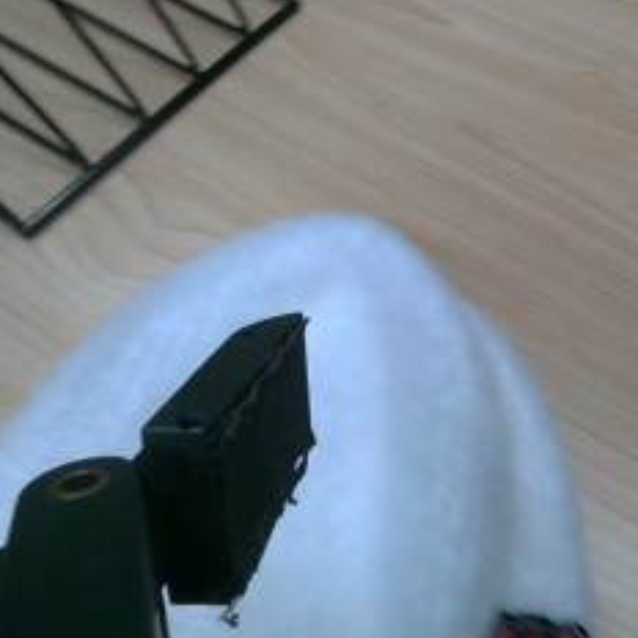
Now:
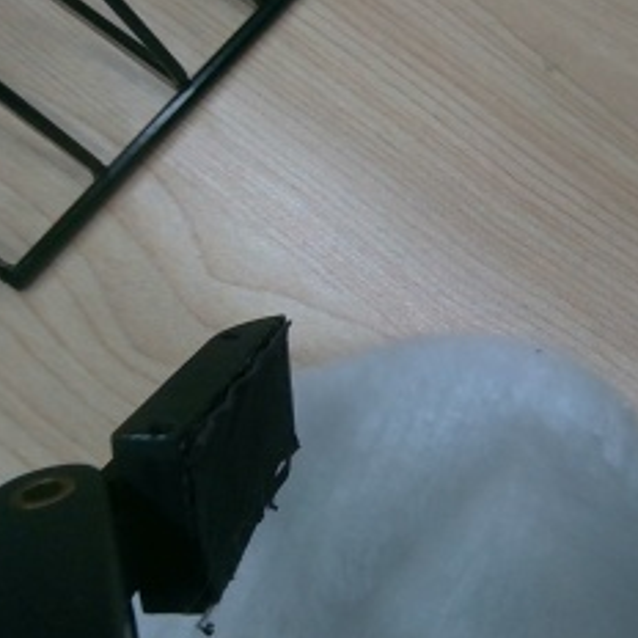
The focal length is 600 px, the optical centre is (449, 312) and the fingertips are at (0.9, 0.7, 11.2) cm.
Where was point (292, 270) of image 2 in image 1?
[214, 220]
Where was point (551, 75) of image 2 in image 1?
[379, 110]
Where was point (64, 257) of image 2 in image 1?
[59, 220]
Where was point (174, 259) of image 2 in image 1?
[135, 218]
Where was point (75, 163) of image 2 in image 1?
[70, 167]
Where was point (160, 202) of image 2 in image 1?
[127, 187]
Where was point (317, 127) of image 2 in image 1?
[231, 142]
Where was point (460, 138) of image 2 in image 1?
[322, 145]
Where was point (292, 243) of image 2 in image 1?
[214, 205]
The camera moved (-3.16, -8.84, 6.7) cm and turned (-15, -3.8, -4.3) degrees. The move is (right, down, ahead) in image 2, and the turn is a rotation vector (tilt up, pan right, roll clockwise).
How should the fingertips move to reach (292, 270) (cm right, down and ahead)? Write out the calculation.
Same point in image 1: (214, 220)
Lens distortion: small
Without the rotation = (214, 220) rotated by (15, 3.8, 4.3) degrees = (256, 35)
Parallax in y = 35 - 270 = -235 px
Pixels from centre = 35 - 312 = -277 px
Depth = (focal length · move down - pixels from centre · move ahead) / parallax = (600 · (-8.84) - (-277) · 6.7) / (-235) = (-5304 - (-1855.9)) / (-235) = -3448.1 / (-235) = 14.7 cm
Right of the camera = (x - centre x) · depth / focal length = (292 - 449) · 14.7 / 600 = -3.8 cm
Down from the camera = (y - centre y) · depth / focal length = (270 - 312) · 14.7 / 600 = -1.0 cm
Offset = (right, down, depth) - fingertips = (-3.8, -1.0, 14.7) - (0.9, 0.7, 11.2) = (-4.7, -1.7, 3.5) cm
Between the fingers? no
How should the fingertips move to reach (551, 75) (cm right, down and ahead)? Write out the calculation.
Same point in image 1: (379, 110)
Lens distortion: small
Without the rotation = (379, 110) rotated by (15, 3.8, 4.3) degrees = (436, -89)
Parallax in y = -89 - 75 = -164 px
Pixels from centre = -89 - 312 = -401 px
Depth = (focal length · move down - pixels from centre · move ahead) / parallax = (600 · (-8.84) - (-401) · 6.7) / (-164) = (-5304 - (-2686.7)) / (-164) = -2617.3 / (-164) = 16.0 cm
Right of the camera = (x - centre x) · depth / focal length = (551 - 449) · 16.0 / 600 = 2.7 cm
Down from the camera = (y - centre y) · depth / focal length = (75 - 312) · 16.0 / 600 = -6.3 cm
Offset = (right, down, depth) - fingertips = (2.7, -6.3, 16.0) - (0.9, 0.7, 11.2) = (1.8, -7.0, 4.8) cm
Between the fingers? no
